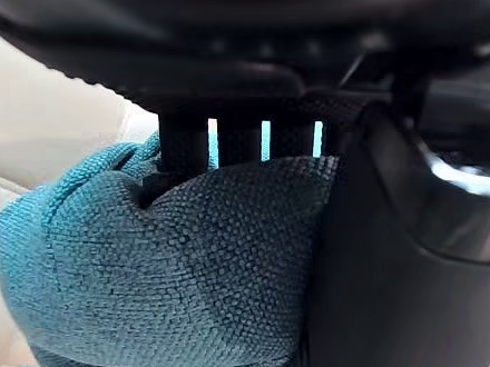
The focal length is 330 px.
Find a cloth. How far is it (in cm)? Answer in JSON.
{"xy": [182, 285], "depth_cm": 6.0}
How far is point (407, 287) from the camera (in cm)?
5.0
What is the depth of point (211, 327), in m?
0.062
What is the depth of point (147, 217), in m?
0.063
